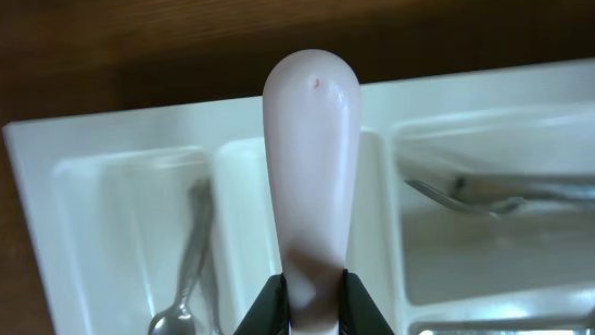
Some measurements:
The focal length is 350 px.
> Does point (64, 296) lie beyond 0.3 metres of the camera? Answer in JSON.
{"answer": false}
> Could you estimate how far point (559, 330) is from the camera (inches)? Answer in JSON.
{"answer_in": 8.9}
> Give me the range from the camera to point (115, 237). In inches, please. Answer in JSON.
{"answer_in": 8.3}
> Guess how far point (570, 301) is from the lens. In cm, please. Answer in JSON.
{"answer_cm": 22.7}
